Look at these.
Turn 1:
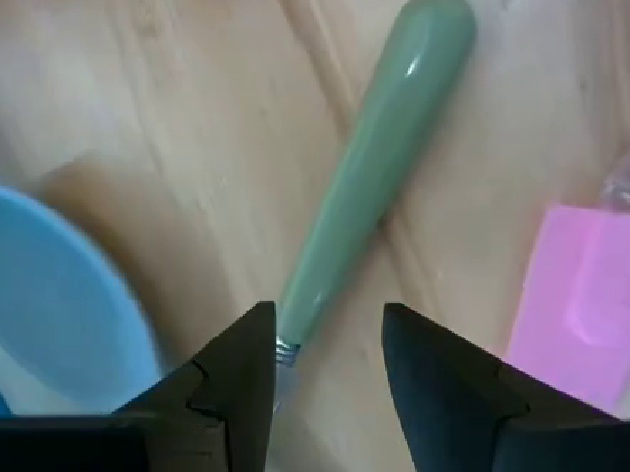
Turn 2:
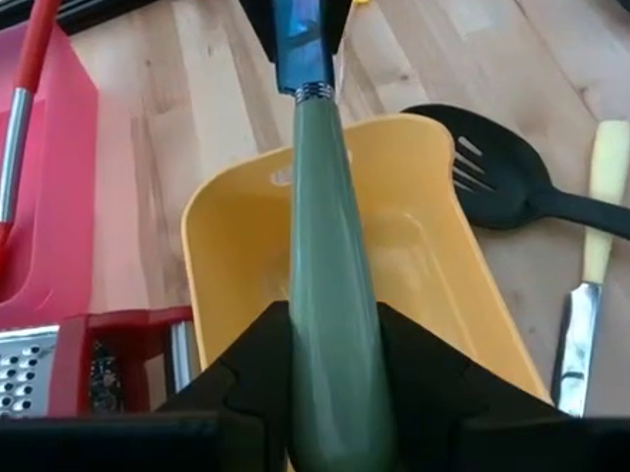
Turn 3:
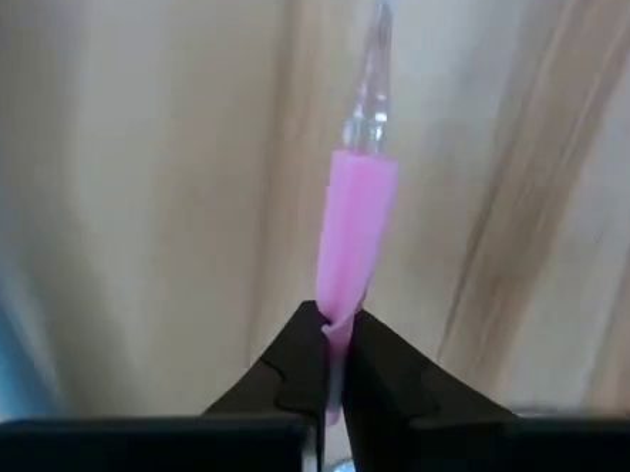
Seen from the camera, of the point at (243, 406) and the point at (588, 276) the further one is the point at (588, 276).
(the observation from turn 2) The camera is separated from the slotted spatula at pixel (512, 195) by 28.7 cm.
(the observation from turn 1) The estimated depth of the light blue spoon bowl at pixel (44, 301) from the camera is 14.6 cm.
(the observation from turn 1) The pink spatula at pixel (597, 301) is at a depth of 12.0 cm.
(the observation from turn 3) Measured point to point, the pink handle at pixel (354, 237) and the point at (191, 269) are 5.3 cm apart.
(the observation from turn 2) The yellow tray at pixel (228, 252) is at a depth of 26.4 cm.
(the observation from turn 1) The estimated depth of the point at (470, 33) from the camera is 11.2 cm.
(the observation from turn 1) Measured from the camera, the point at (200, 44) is 12.9 cm away.
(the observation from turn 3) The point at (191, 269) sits 12.5 cm from the camera.
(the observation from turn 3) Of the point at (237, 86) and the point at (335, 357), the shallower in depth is the point at (335, 357).
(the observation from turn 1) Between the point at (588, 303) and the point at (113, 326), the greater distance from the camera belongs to the point at (113, 326).
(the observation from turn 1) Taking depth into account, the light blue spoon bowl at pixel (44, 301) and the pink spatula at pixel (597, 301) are 16.2 cm apart.
